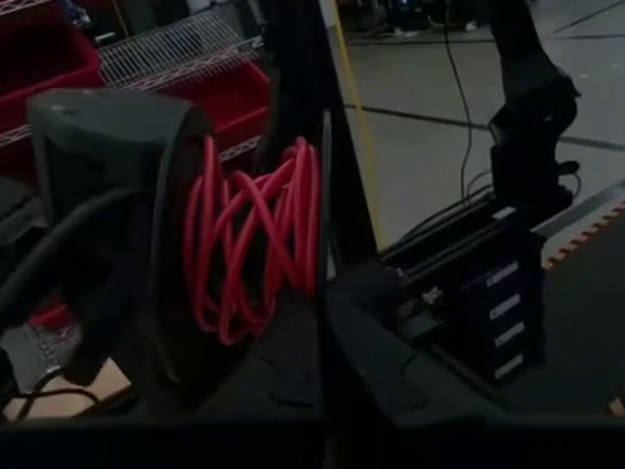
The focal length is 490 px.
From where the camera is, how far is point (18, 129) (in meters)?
1.391

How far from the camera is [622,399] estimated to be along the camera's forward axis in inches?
47.37

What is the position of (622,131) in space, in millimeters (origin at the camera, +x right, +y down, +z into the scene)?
(1496, -500, 2458)

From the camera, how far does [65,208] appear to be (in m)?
0.224

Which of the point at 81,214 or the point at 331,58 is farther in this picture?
the point at 331,58

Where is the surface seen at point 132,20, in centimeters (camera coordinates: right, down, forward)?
(-65.8, -78.0, 173.6)

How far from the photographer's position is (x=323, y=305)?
99mm

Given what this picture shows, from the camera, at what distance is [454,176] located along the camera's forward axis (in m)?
2.598

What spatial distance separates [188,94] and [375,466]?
1804 mm

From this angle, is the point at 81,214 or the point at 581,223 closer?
the point at 81,214

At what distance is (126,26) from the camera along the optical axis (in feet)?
5.634

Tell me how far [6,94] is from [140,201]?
1.480 m

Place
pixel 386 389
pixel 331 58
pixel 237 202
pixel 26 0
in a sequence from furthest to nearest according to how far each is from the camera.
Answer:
pixel 26 0, pixel 331 58, pixel 237 202, pixel 386 389

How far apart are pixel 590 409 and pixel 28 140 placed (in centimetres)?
169.9

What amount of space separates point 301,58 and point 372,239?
0.177 meters

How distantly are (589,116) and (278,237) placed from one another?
10.100 ft

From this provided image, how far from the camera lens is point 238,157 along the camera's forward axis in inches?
71.87

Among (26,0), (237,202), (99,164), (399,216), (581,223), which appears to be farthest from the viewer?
(399,216)

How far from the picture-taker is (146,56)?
5.434 ft

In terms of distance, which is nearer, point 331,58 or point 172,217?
point 172,217

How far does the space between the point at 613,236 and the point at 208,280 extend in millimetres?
1966

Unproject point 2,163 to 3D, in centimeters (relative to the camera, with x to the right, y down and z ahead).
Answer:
(-96.0, -22.0, 144.4)

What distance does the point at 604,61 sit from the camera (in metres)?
3.400
